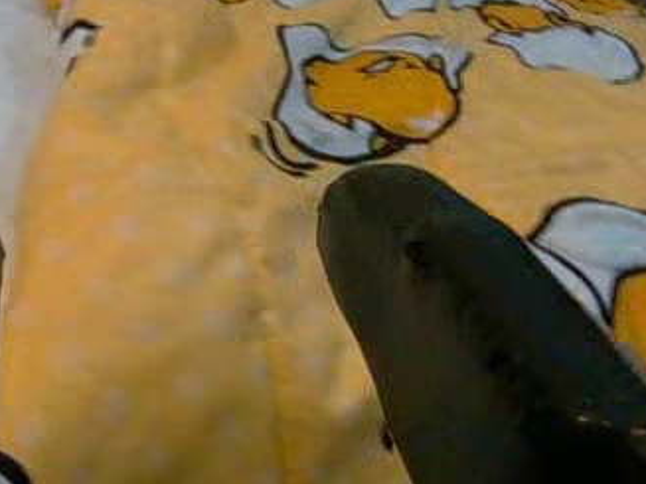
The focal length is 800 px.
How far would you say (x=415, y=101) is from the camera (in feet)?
1.83

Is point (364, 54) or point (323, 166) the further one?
point (364, 54)

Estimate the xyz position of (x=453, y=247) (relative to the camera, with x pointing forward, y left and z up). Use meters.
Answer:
(0.078, -0.012, 0.000)

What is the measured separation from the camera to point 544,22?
76.9 cm

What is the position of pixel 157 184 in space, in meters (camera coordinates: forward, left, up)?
(0.355, 0.074, 0.025)

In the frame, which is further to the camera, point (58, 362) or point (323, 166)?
point (323, 166)

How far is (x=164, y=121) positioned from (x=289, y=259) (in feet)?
0.32

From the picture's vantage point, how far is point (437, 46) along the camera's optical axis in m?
0.65

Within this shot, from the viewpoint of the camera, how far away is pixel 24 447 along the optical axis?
284 mm

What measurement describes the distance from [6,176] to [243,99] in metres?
0.14

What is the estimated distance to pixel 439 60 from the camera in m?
0.62

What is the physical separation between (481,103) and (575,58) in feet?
0.54

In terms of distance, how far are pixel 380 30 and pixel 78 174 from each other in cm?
37.0

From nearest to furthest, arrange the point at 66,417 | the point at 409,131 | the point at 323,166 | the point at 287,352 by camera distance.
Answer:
the point at 66,417
the point at 287,352
the point at 323,166
the point at 409,131

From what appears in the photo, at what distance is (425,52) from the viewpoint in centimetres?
62.9

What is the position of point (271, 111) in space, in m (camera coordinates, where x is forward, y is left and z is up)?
(0.446, 0.029, 0.072)

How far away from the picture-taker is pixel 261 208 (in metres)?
0.38

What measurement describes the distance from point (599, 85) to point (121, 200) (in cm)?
44.2

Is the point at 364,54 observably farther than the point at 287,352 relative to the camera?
Yes

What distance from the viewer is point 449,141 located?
0.52 m

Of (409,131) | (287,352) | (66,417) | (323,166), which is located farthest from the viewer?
(409,131)

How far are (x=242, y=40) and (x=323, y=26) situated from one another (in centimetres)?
12.6

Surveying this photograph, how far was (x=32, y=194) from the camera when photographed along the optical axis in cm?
35.3
